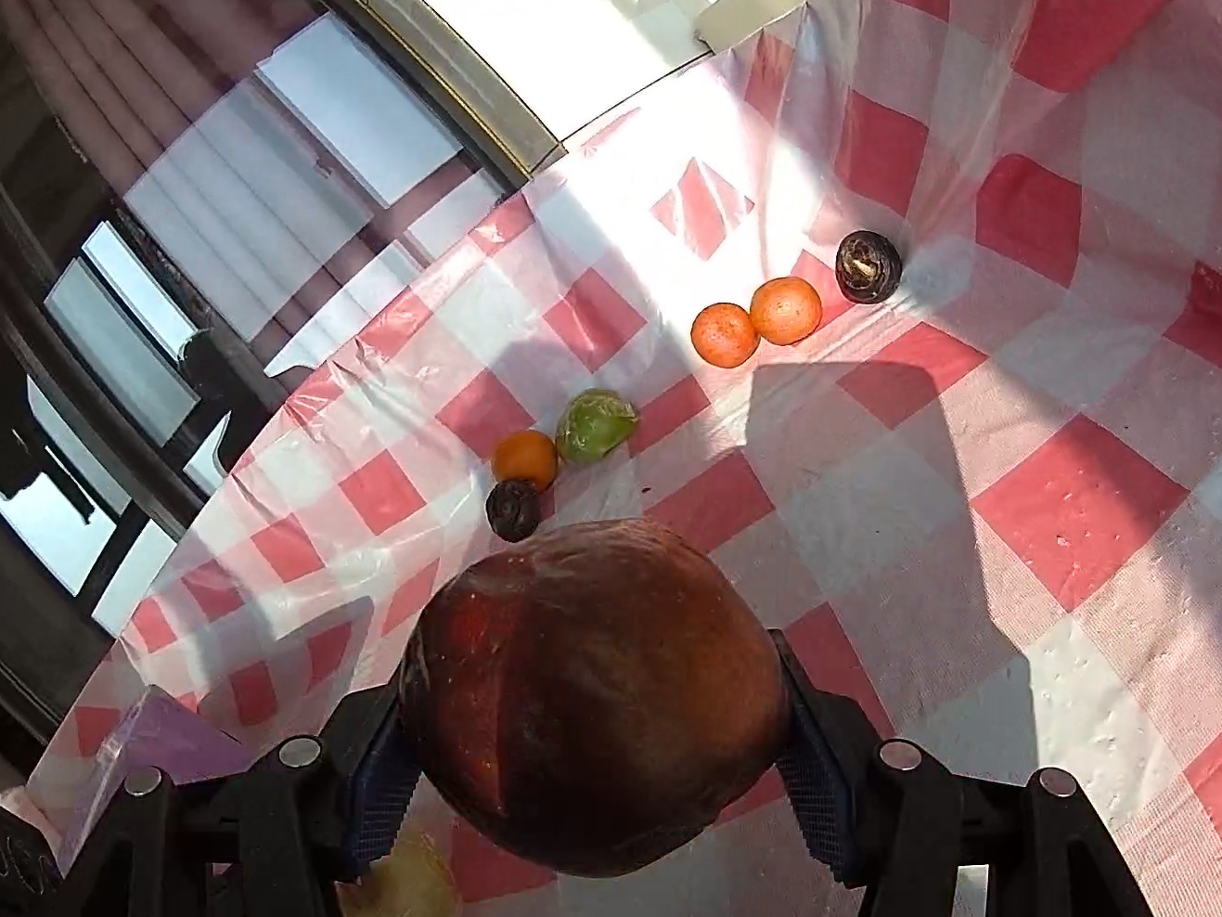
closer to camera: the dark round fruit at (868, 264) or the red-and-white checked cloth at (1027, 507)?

The red-and-white checked cloth is nearer.

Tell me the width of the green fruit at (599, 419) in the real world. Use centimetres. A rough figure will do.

Something like 5 cm.

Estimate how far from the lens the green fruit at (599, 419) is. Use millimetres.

That's 348 mm.

